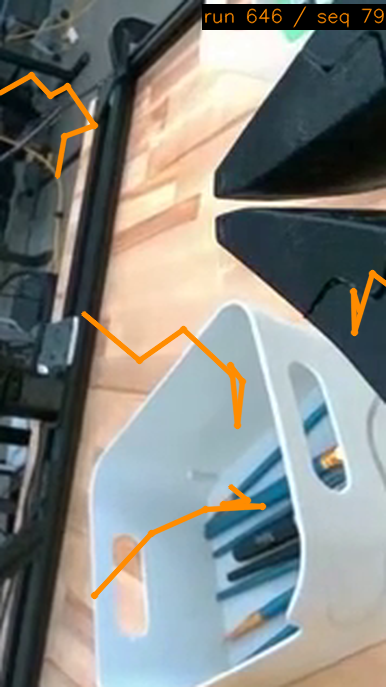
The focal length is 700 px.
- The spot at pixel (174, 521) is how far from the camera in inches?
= 18.0
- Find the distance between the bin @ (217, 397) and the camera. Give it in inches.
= 16.1
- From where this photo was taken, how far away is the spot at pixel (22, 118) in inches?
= 135.3
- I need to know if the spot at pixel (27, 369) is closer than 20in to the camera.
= No
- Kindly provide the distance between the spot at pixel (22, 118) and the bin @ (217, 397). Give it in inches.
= 132.7
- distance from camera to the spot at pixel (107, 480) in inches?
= 17.4
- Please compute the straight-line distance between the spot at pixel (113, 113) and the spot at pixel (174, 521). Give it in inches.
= 19.5
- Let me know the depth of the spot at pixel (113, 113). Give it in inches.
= 30.5
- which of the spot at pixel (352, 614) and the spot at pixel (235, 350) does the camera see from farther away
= spot at pixel (235, 350)
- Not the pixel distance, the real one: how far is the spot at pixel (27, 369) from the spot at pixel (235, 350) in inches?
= 15.0
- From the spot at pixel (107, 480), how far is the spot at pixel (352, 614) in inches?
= 7.6
